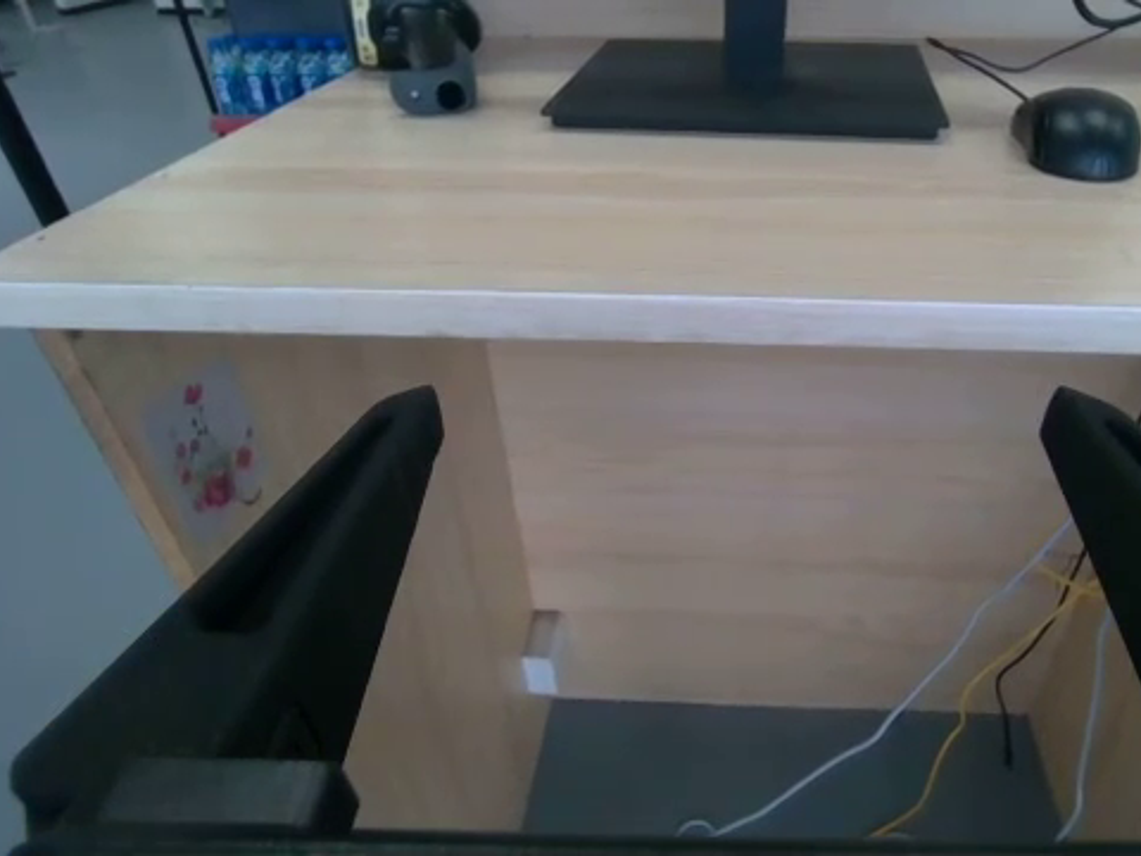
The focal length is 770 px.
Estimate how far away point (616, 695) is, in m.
1.23
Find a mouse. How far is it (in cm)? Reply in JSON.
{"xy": [1075, 129], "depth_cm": 37.3}
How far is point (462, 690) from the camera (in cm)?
80.7
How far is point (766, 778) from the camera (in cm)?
111.5
